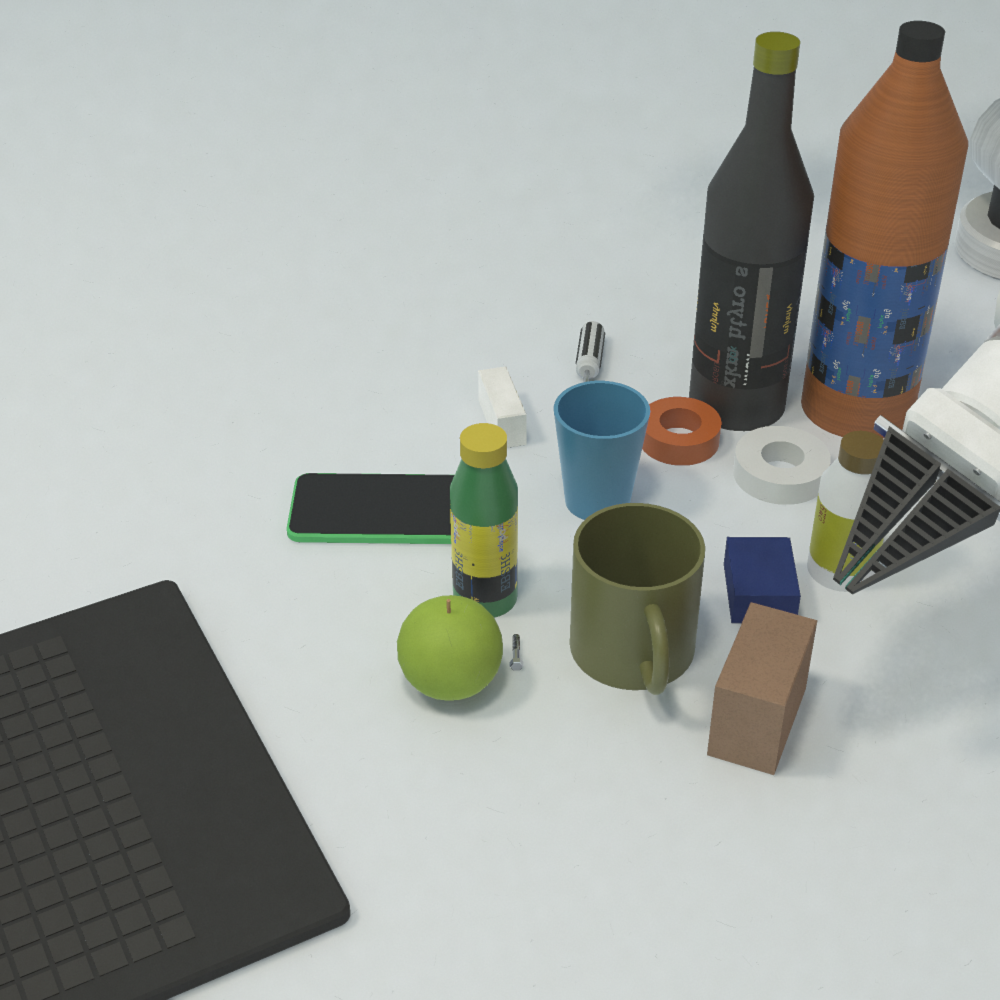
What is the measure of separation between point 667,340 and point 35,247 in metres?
0.574

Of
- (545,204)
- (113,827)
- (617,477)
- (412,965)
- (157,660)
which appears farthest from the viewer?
(545,204)

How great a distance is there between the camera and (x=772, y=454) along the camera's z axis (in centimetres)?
123.5

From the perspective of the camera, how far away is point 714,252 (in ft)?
3.890

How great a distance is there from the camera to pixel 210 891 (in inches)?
36.46

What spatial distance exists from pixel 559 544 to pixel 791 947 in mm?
356

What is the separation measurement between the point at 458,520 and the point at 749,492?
0.256 m

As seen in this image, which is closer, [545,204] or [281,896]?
[281,896]

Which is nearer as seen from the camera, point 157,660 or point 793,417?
point 157,660

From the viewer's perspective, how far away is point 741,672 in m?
0.985

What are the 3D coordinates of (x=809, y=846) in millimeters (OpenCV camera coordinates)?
(181, 203, 964)

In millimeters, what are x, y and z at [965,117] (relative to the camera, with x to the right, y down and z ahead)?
(471, -387, 1664)

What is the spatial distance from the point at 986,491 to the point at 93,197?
94.1 centimetres

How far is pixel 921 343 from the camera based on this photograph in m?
1.217

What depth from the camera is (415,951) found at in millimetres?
910

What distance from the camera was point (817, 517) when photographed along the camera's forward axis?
111.3cm

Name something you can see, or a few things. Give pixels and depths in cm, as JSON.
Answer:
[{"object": "screwdriver", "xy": [590, 350], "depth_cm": 131.8}, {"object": "box", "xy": [761, 688], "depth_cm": 97.5}]

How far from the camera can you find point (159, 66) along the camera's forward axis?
1.757 m
